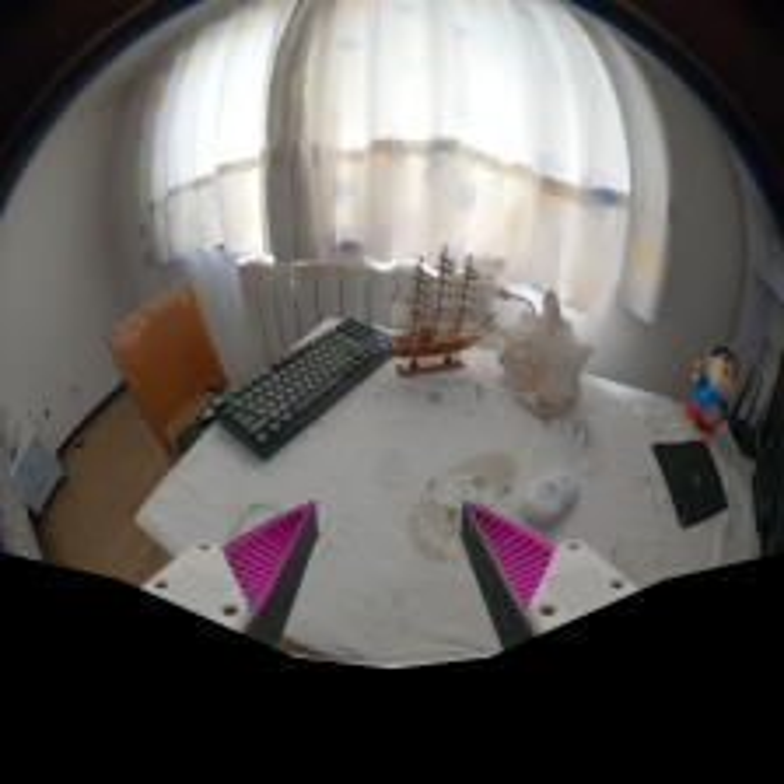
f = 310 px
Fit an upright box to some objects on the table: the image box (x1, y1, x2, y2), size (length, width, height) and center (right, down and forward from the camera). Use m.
white computer mouse: [522, 469, 578, 525]; [0.099, 0.059, 0.022]; [0.214, 0.142, 0.352] m

